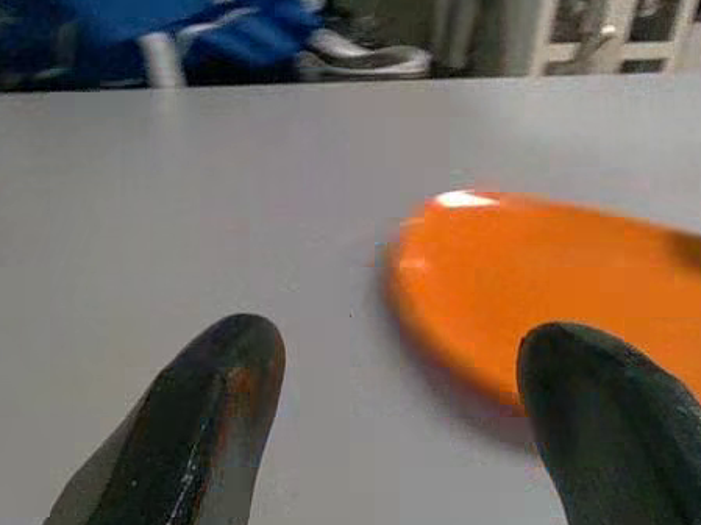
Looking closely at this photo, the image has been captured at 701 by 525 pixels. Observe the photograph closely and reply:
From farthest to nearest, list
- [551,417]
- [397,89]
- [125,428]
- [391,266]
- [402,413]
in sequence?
[397,89]
[391,266]
[402,413]
[551,417]
[125,428]

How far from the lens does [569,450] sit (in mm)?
89

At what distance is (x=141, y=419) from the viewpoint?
0.230ft

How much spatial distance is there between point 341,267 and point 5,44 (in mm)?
599

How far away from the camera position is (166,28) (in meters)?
0.747

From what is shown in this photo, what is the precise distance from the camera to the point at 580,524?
0.085 m

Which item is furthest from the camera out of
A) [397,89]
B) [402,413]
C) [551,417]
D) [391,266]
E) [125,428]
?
[397,89]

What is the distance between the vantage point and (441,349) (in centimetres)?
29.2

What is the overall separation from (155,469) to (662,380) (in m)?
0.060

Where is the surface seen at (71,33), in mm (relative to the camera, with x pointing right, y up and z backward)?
(-313, 255, -721)

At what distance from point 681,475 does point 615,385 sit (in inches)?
0.60

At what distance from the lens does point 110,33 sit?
0.717 metres

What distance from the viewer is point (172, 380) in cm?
7.6

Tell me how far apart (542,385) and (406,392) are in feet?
0.601

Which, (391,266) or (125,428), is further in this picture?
(391,266)

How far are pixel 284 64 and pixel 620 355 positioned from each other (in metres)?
0.805

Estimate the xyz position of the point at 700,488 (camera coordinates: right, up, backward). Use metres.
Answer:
(0.035, -0.022, -0.062)

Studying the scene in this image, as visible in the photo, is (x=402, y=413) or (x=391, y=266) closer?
(x=402, y=413)

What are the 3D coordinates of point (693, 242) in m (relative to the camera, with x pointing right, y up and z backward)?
(0.217, 0.012, -0.398)

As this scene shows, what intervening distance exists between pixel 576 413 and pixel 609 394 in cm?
1.0

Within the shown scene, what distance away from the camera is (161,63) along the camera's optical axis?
0.740 m

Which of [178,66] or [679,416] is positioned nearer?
[679,416]

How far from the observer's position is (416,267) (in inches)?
13.74
